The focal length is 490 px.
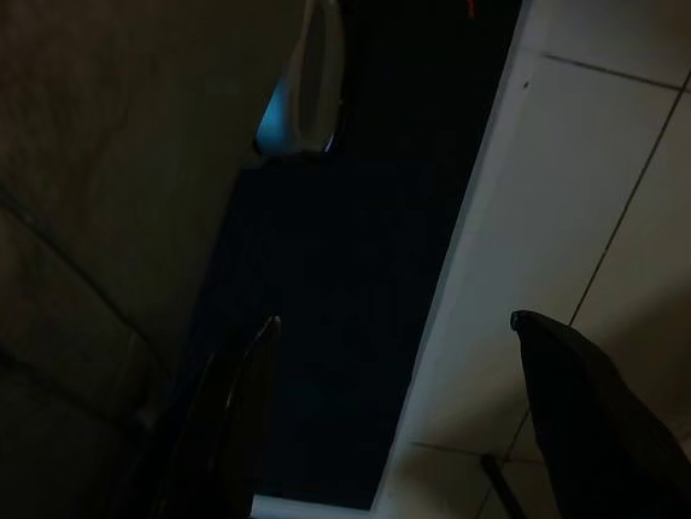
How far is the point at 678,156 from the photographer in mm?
675

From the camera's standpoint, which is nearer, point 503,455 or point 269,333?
point 269,333

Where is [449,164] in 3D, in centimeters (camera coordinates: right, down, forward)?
(14.3, -13.1, 67.2)

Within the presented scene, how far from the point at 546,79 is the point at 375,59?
225 millimetres

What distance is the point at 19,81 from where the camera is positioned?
0.240ft

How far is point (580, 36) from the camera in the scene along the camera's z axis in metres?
0.609

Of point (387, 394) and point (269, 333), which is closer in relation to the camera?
point (269, 333)

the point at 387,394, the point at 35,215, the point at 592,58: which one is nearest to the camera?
the point at 35,215

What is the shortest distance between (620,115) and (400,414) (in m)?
0.570

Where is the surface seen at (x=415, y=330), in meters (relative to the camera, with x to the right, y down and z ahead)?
(0.111, 0.112, 0.775)

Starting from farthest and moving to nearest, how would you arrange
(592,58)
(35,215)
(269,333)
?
(592,58)
(269,333)
(35,215)

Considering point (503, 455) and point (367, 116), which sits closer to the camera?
point (367, 116)

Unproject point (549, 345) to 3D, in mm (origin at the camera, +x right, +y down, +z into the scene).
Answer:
(39, 17, 93)

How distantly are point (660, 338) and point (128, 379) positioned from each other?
0.914 meters

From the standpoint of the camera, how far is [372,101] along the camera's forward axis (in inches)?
25.15

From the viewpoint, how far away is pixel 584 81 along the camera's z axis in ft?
2.075

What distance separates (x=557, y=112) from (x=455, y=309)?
1.046 feet

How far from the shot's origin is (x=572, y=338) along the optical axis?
0.090 meters

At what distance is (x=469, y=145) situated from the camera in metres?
0.661

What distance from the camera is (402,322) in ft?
2.523

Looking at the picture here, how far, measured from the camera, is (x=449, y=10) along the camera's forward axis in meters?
0.587

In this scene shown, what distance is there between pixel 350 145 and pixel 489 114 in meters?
0.189

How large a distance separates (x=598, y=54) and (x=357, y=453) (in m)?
0.723
